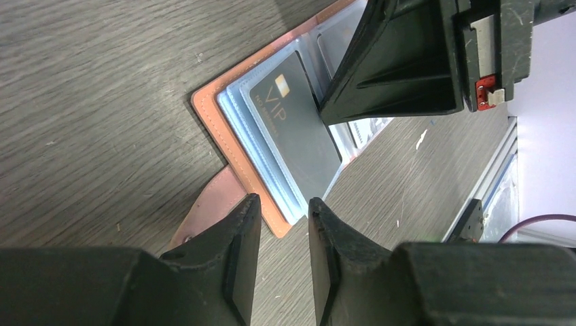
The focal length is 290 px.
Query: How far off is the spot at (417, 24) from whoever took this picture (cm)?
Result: 13.3 cm
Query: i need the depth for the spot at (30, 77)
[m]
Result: 0.104 m
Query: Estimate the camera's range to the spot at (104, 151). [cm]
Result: 12.2 cm
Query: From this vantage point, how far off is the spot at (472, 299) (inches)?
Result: 1.2 in
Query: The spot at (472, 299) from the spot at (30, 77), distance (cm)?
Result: 14.1 cm
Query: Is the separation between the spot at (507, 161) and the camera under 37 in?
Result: yes
